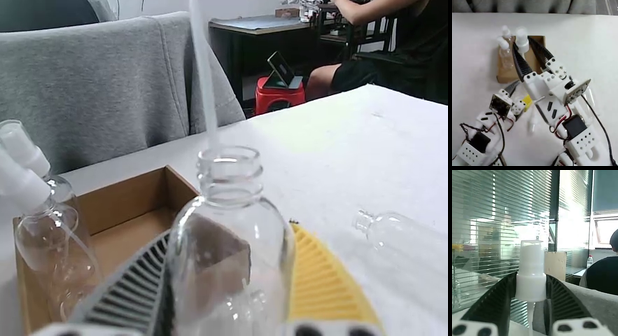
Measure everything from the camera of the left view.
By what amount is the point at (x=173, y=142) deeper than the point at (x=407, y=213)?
Something like 20.7 cm.
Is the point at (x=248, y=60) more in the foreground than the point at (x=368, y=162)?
no
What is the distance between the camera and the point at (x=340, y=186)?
It's roughly 45.7 cm from the lens.
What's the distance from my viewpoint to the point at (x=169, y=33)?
About 51.5 cm from the camera.
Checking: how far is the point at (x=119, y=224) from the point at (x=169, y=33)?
~31.4 cm
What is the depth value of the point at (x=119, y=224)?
It's about 41.4 cm away.
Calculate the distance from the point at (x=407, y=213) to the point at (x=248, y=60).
roughly 198.4 cm
